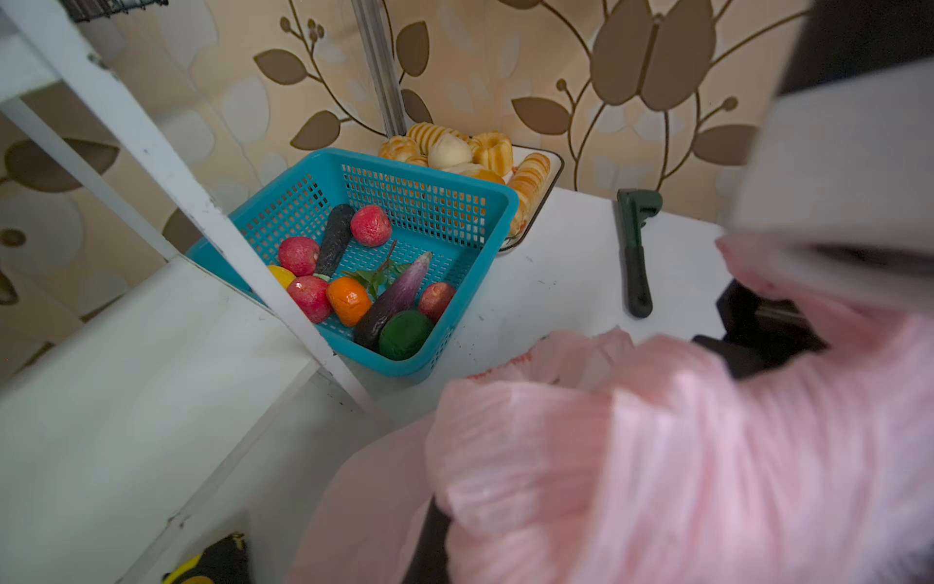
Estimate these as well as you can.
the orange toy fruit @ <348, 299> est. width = 4.2 centimetres
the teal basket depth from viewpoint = 46.5 centimetres
